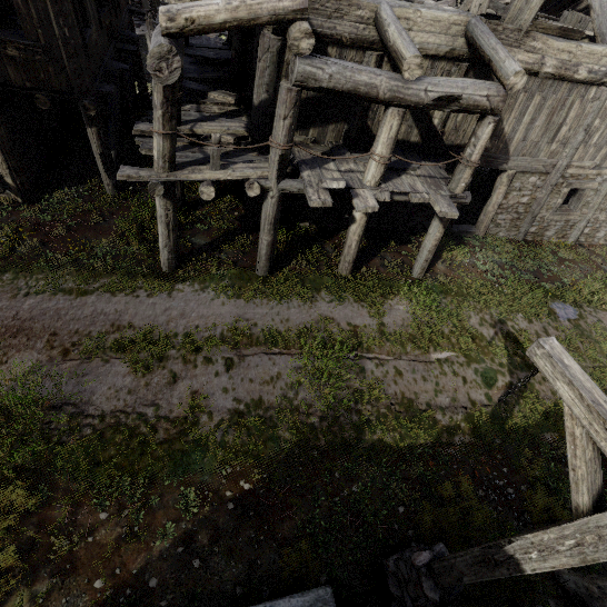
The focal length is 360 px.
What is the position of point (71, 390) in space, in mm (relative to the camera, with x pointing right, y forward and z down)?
(-4261, 6675, 1622)

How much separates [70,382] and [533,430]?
9.58 m

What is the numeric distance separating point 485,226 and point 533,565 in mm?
11681

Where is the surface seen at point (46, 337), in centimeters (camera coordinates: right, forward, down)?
(-521, 739, 70)

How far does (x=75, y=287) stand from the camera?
8313 mm

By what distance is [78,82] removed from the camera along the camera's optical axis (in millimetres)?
8931

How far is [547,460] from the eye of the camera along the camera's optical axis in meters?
7.22

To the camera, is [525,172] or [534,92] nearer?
[534,92]

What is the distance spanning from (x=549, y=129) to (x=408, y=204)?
458cm

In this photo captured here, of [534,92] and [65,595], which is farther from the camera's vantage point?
[534,92]

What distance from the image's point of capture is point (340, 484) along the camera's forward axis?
6.36 metres

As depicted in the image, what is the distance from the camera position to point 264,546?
221 inches

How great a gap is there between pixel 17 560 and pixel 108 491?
129 cm

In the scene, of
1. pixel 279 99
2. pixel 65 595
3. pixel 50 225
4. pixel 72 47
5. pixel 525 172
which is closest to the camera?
pixel 65 595

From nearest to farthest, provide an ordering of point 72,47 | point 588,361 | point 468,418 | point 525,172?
point 468,418 → point 72,47 → point 588,361 → point 525,172

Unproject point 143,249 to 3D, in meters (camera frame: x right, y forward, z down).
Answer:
(-4.16, 9.52, -1.39)

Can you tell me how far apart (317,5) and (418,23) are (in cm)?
242

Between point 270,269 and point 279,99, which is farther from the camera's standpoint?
point 270,269

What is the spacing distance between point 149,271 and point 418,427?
744 centimetres

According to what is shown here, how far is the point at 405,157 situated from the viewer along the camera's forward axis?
384 inches

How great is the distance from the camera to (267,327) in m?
8.32

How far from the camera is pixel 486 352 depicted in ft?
29.3

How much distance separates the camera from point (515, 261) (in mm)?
12114
